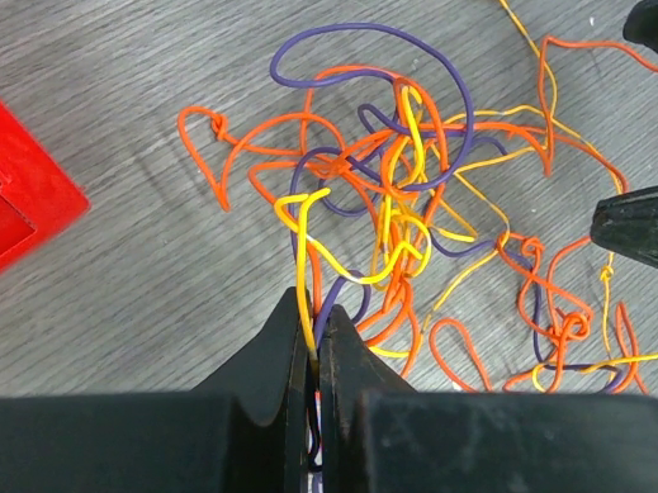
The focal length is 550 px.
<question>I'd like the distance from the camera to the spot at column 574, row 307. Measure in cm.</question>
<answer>About 24.8 centimetres from the camera.</answer>
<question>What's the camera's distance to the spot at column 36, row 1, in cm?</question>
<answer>I'd estimate 17.6 centimetres.</answer>
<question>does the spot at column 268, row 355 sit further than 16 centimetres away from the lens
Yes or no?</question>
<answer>no</answer>
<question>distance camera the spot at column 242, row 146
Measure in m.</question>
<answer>Estimated at 0.197 metres.</answer>
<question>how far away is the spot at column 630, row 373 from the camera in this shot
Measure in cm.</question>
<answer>Looks like 25.8 centimetres.</answer>
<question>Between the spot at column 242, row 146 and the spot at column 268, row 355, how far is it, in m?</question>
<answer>It's about 0.115 metres.</answer>
